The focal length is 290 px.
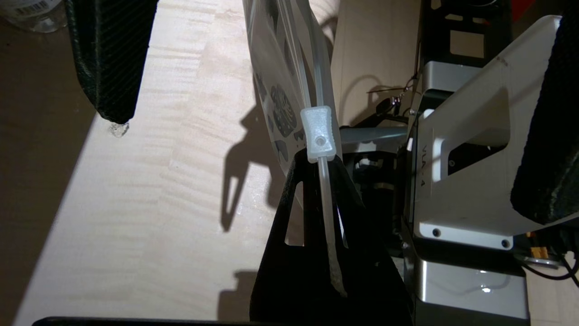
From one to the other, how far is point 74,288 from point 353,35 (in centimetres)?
127.4

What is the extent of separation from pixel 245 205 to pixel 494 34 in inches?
20.85

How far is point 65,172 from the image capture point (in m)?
0.255

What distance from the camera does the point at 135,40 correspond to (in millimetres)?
71

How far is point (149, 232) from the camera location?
247 millimetres

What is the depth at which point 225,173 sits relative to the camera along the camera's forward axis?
0.868 ft

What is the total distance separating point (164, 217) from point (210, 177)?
1.99 inches

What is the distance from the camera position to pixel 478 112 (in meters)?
0.318

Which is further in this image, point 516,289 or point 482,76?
point 516,289

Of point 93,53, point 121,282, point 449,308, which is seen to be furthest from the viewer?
point 449,308

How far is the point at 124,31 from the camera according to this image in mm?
67

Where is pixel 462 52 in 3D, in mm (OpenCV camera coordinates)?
(289, -192, 488)

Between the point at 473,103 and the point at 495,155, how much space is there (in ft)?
0.264

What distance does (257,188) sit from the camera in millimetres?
264

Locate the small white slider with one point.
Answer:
(320,133)

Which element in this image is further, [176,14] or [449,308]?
[449,308]

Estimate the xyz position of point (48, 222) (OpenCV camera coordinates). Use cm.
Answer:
(-20.1, 4.6, 24.3)

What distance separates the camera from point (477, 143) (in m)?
0.444
